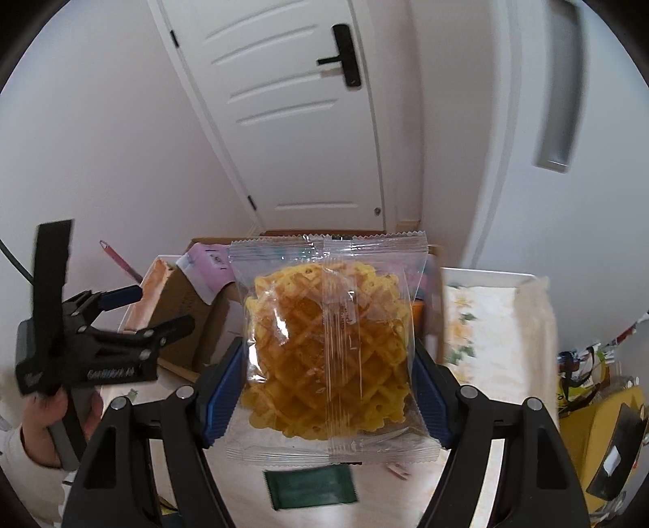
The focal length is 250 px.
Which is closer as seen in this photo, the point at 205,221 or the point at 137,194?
the point at 137,194

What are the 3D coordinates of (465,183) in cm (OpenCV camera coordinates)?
(18.6, -12.4, 27.7)

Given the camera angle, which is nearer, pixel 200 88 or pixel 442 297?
pixel 442 297

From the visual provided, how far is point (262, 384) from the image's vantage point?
93 millimetres

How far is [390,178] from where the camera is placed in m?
1.071

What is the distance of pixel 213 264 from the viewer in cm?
34.0

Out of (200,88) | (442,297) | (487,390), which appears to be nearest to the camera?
(442,297)

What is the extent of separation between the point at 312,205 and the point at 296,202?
0.091 m

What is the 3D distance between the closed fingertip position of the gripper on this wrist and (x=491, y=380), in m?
0.226

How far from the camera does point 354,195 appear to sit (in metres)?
1.216

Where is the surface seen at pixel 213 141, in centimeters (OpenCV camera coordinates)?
(-56.7, -69.5, 104.7)

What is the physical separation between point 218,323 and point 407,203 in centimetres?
110.9

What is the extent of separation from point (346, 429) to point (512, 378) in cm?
25.1

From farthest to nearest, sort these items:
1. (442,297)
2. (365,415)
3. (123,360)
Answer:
(442,297)
(123,360)
(365,415)

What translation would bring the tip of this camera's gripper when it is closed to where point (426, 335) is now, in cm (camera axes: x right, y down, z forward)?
(9.5, 1.9, 8.9)

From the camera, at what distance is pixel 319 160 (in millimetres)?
1078

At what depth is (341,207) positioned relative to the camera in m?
1.301

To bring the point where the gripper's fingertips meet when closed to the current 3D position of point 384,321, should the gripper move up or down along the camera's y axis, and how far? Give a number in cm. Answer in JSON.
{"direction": "up", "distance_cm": 1.8}

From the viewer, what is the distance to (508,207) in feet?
0.698

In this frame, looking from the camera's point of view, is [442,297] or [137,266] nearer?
[442,297]

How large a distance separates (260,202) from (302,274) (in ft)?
4.595

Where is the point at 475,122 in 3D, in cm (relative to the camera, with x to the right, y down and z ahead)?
(16.3, -16.8, 19.5)

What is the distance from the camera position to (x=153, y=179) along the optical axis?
0.790 metres

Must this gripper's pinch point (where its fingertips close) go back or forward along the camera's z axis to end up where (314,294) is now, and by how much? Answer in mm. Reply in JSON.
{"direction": "back", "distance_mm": 26}

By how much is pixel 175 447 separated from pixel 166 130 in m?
1.197

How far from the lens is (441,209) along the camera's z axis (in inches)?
20.23

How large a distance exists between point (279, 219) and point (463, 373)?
1394 mm
